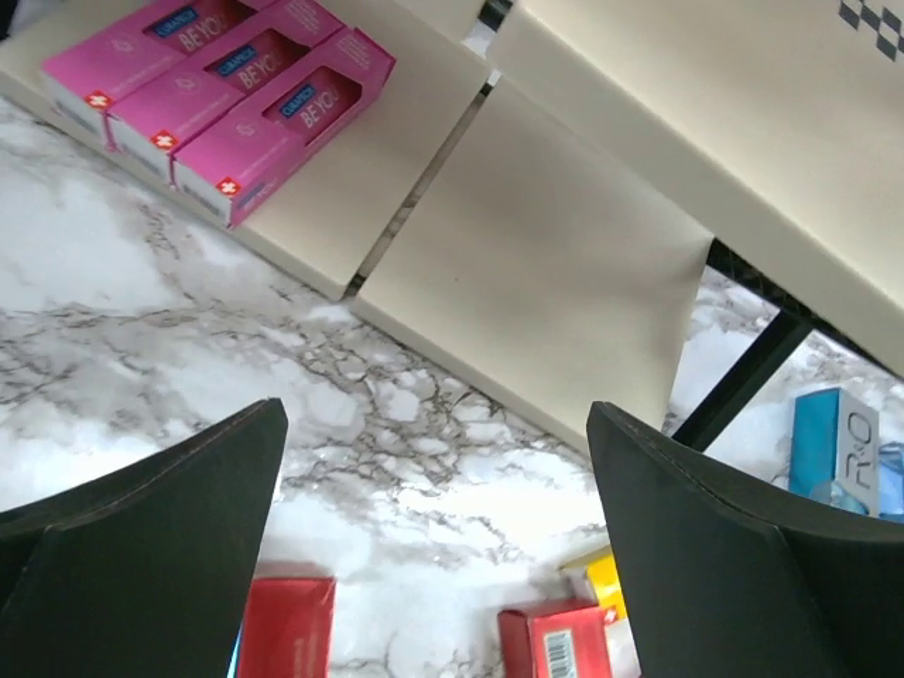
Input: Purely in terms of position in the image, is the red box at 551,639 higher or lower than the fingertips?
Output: Lower
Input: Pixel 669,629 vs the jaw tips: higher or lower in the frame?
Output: Lower
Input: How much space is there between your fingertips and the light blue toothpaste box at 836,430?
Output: 43.5 centimeters
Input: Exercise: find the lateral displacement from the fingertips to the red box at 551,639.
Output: Right: 6.0 centimeters
